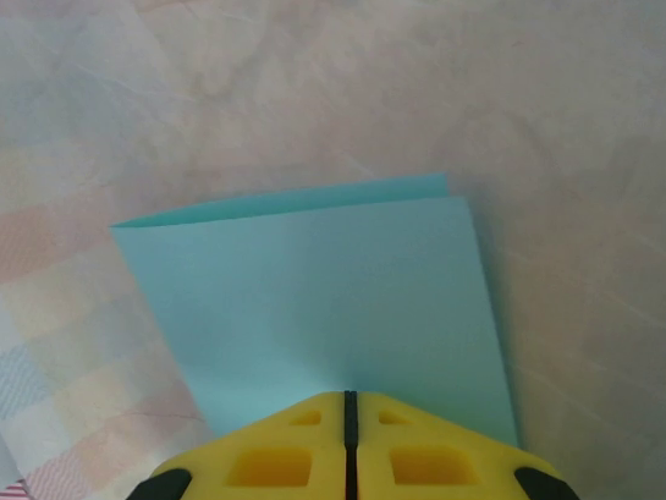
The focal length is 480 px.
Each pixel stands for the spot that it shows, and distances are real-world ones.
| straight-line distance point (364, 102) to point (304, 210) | 2.2 centimeters. |
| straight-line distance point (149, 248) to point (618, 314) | 10.2 centimeters. |
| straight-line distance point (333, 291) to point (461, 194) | 3.2 centimeters. |
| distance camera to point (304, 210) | 8.7 centimeters. |
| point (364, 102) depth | 7.5 centimeters. |
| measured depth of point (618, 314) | 6.2 centimeters. |
